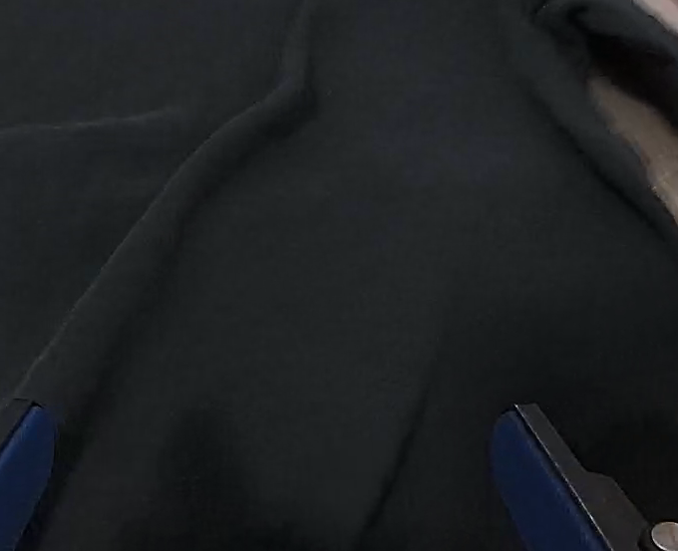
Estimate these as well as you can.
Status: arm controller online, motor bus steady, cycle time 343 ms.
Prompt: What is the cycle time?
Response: 343 ms

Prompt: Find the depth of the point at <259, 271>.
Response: 20.1 cm

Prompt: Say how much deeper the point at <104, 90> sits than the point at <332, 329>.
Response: 6.4 cm

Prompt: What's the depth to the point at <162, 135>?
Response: 23.8 cm

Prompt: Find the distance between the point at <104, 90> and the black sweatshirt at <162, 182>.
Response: 7.4 cm

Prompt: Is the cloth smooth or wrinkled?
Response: Wrinkled

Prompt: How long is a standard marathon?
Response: About 42.2 km

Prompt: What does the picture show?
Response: A wrinkled piece of dark fabric fills most of the view, with two blue-padded gripper fingers at the lower corners.

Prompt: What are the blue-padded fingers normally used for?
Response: Gripping objects

